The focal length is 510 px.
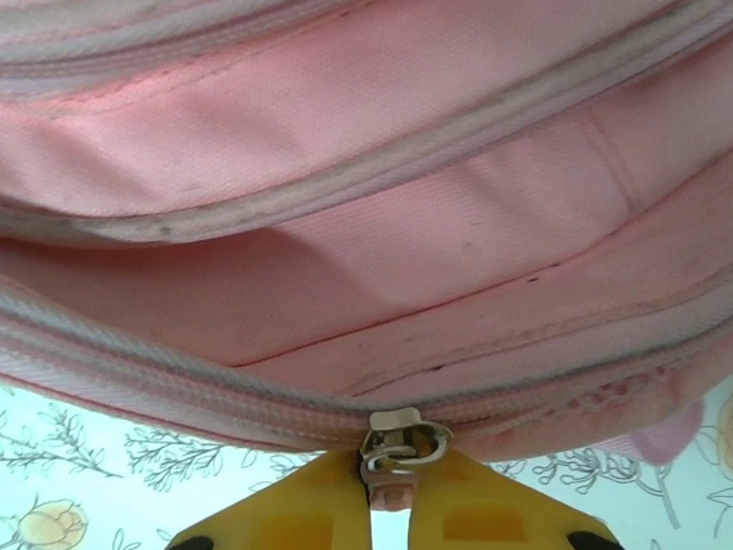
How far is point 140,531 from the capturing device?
6.01 inches

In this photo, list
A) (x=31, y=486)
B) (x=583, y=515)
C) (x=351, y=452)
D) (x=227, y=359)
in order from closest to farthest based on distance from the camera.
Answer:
(x=583, y=515)
(x=351, y=452)
(x=227, y=359)
(x=31, y=486)

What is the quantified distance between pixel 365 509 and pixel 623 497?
13.6 cm

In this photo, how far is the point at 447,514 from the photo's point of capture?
0.069m

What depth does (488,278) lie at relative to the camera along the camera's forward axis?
117 mm

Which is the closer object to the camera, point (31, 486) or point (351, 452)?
point (351, 452)

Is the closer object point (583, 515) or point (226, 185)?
point (583, 515)

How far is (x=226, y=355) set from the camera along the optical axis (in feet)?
0.375

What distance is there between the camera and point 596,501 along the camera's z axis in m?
0.165

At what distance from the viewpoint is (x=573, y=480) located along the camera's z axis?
16.4cm

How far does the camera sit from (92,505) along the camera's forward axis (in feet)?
0.497

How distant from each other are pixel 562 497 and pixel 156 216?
0.150 meters

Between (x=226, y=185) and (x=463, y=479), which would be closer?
(x=463, y=479)

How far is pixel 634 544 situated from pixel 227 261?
16.3cm

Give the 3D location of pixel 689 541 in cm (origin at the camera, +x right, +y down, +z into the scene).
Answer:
(11.2, 9.3, 16.8)

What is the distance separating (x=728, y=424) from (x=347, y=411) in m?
0.153

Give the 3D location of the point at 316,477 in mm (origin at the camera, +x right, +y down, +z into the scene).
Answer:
(-8, 32, 80)

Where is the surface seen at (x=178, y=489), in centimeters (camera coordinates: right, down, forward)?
(-5.7, 6.6, 15.3)

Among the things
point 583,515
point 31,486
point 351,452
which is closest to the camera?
point 583,515

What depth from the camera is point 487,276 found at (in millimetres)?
117

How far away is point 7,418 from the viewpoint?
0.149m

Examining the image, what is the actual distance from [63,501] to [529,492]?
144 mm
